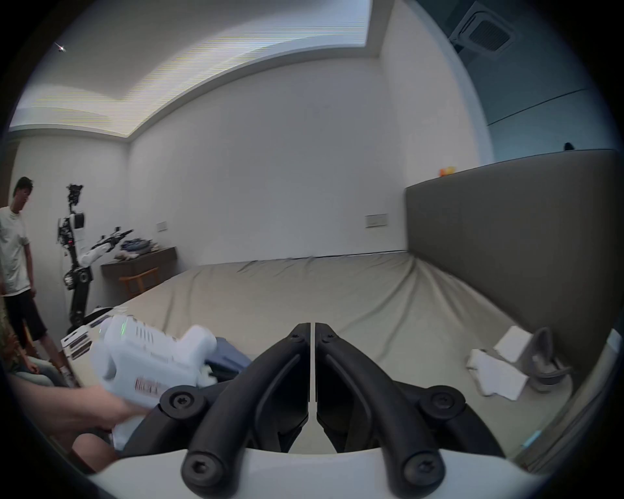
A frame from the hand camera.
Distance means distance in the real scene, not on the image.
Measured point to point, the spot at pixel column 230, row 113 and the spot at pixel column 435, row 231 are 6.3ft apart.
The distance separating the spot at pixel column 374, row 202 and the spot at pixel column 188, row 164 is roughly 5.9ft.
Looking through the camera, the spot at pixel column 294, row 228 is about 4.9ft away.
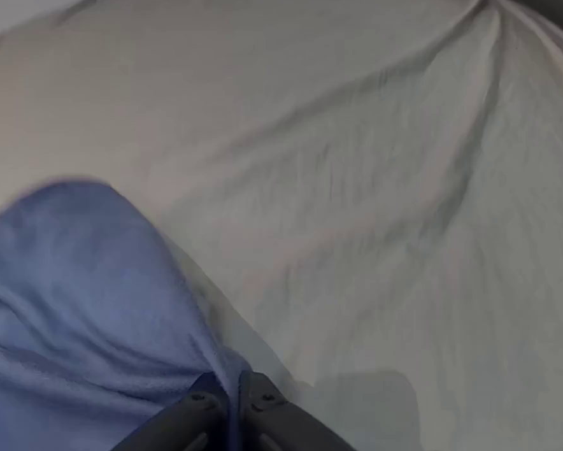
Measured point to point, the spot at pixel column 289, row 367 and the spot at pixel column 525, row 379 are 0.4ft apart.
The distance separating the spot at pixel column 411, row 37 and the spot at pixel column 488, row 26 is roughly 0.6ft.
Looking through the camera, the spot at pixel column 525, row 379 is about 0.5ft away.
